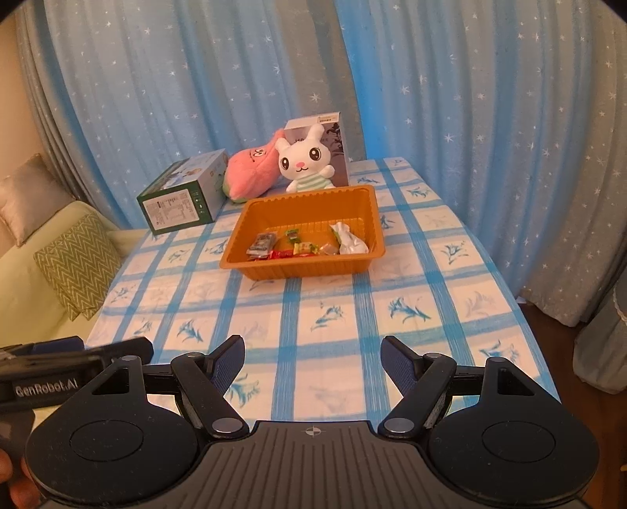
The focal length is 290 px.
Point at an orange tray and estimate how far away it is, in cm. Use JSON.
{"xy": [310, 212], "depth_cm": 60.8}
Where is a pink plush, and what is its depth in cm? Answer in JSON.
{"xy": [253, 170], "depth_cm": 71.0}
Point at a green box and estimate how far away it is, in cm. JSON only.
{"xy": [186, 197], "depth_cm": 67.7}
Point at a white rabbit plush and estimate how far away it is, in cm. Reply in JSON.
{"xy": [303, 161], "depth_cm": 61.3}
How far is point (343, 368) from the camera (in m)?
0.367
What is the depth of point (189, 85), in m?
0.802
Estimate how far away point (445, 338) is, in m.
0.364
